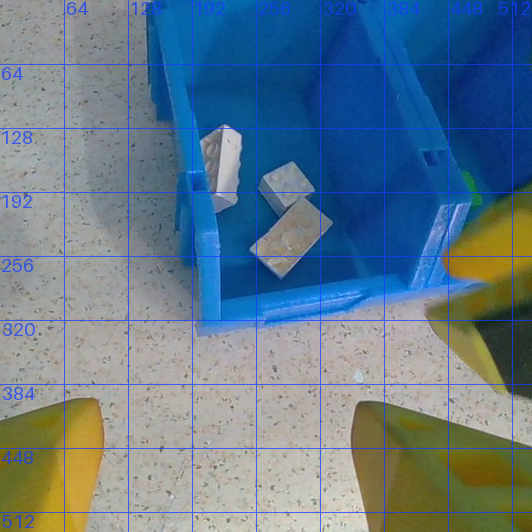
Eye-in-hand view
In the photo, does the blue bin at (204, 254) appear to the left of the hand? Yes.
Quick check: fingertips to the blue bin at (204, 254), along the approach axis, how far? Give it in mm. About 138 millimeters.
